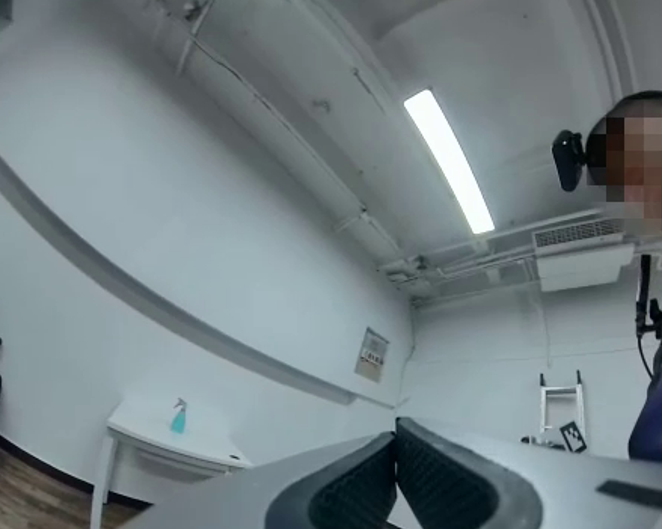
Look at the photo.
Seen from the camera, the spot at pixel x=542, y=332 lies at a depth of 5 feet.
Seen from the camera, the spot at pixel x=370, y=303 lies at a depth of 9 feet.
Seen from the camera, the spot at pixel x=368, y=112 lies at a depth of 6 feet.
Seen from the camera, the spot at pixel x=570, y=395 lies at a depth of 3 feet.
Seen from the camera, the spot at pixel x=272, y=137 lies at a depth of 7 feet.
